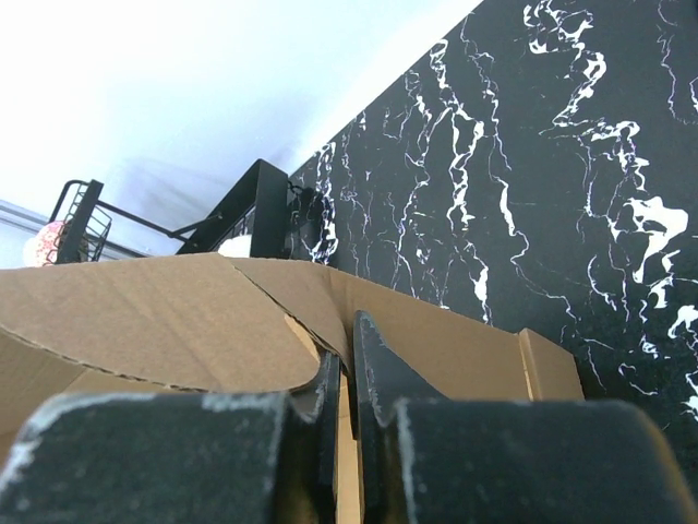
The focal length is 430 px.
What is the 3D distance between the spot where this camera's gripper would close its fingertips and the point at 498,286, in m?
0.212

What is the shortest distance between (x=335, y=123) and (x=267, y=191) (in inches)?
5.78

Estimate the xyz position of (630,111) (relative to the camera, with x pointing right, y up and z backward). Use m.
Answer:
(0.195, 0.109, -0.298)

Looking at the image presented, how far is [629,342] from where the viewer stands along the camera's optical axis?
0.247 meters

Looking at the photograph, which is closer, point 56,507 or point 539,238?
point 56,507

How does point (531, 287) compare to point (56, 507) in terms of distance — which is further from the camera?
point (531, 287)

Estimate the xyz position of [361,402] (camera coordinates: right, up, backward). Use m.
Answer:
(0.001, -0.024, -0.075)

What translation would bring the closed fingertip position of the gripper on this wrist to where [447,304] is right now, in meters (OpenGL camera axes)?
(0.081, -0.012, -0.211)

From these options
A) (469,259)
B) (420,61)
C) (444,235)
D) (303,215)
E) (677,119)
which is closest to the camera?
(677,119)

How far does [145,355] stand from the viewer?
8.4 cm

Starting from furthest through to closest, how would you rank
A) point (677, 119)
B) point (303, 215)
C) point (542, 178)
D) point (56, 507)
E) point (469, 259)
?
point (303, 215), point (469, 259), point (542, 178), point (677, 119), point (56, 507)

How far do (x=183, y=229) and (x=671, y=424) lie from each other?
0.726 m

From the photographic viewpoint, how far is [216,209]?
0.719 metres

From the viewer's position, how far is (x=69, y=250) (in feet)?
1.891

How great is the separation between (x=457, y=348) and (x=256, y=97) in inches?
21.40

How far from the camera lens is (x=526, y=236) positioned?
1.070ft

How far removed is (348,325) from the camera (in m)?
0.129

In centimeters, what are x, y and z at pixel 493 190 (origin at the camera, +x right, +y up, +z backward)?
(12.1, 6.6, -36.8)

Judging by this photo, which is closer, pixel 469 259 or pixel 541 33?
pixel 469 259

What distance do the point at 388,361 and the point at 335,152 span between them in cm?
55.7

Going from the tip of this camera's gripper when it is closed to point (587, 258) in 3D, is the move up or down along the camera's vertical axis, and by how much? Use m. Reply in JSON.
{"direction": "up", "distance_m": 0.025}

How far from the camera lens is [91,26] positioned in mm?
517

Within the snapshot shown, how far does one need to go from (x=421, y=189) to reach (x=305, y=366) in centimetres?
37.0

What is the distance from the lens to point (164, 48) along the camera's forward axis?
545mm

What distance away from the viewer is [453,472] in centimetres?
3.0

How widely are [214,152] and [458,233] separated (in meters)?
0.478

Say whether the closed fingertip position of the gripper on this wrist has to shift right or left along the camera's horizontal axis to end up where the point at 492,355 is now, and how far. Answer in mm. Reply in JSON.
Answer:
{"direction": "right", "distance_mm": 67}
